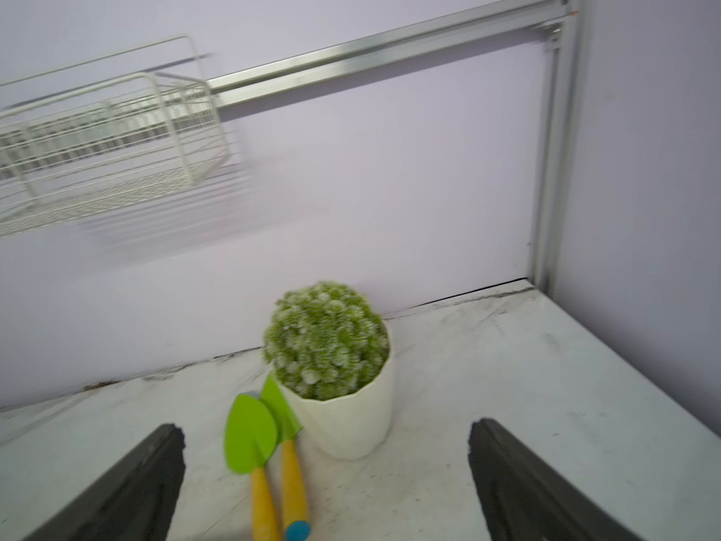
Along the direction of approach, how far does the green plant at [325, 336] lie ahead of the tips (inches)? Just the number. 7.1
gripper axis vs the green plant at [325, 336]: inside 2 in? True or false? false
